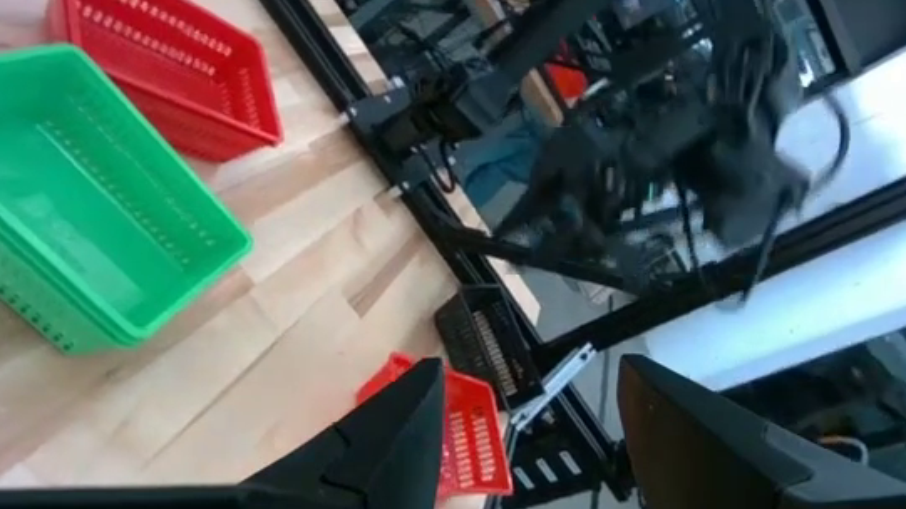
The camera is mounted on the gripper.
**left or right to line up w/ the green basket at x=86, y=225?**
Left

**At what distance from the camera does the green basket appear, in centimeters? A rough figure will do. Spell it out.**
Thirty-four centimetres

